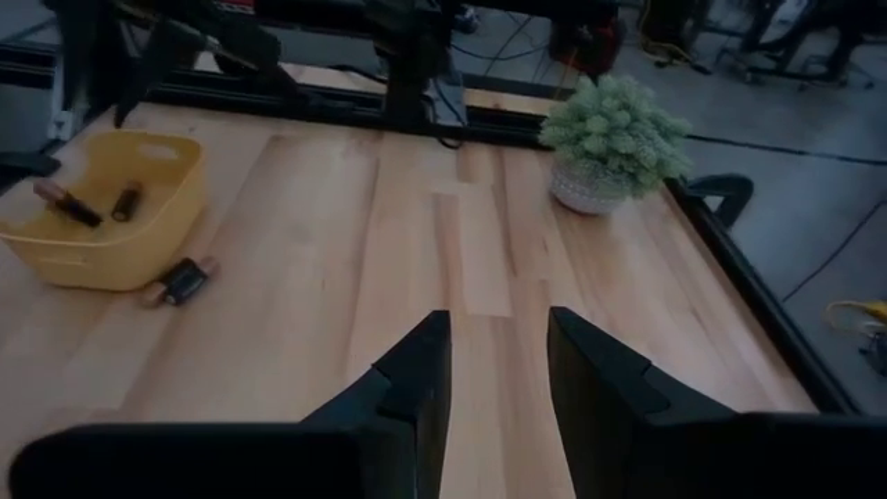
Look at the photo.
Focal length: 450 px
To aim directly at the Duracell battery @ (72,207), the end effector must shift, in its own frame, down.
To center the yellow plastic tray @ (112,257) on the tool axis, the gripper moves 25 centimetres to the left and 6 centimetres down.
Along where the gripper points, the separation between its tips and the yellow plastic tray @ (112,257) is 20 centimetres.
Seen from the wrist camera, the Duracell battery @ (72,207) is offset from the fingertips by 32 centimetres to the left.
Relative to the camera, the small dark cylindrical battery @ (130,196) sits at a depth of 42 centimetres.
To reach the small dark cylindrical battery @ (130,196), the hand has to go left.
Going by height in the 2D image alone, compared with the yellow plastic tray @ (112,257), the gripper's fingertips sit lower.
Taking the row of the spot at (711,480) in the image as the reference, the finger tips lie above it.
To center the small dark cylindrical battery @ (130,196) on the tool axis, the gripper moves 31 centimetres to the left and 4 centimetres down.
